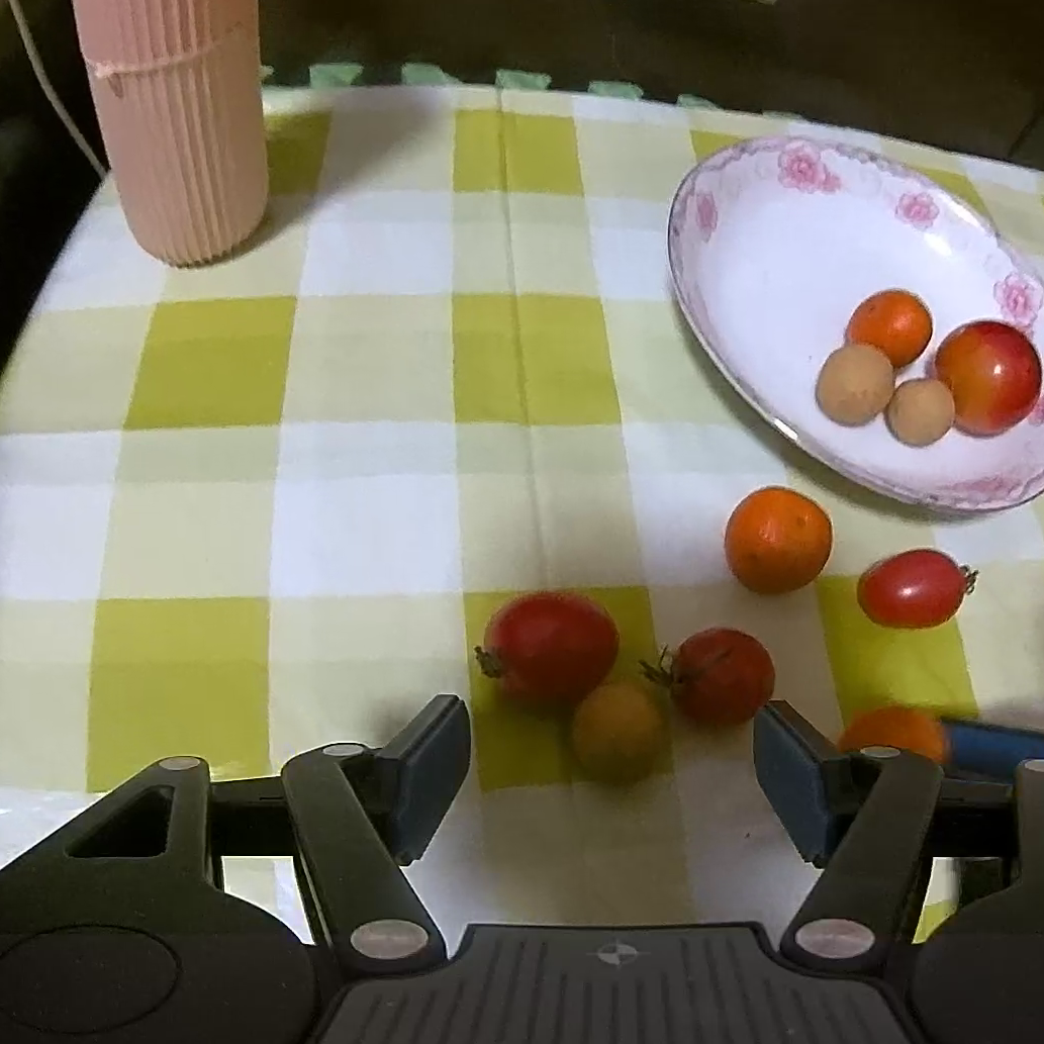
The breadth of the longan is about 2.6 centimeters.
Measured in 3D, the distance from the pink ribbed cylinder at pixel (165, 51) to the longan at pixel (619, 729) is 22.8 centimeters.
